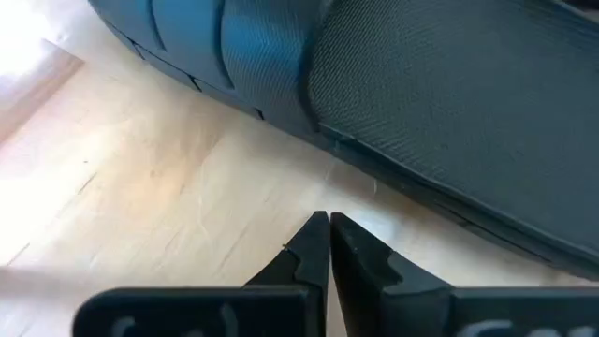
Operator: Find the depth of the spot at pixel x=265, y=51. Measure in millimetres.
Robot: Around 77 mm.
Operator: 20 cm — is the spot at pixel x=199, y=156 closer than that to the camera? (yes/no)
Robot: Yes.
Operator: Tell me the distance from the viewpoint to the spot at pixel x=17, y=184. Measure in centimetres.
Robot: Its depth is about 10.7 cm.
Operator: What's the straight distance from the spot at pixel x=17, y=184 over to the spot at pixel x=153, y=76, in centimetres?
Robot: The distance is about 6.2 cm.
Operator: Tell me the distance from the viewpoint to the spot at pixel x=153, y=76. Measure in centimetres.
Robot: Approximately 12.2 cm.
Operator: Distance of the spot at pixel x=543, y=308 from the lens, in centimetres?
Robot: About 3.5 cm.
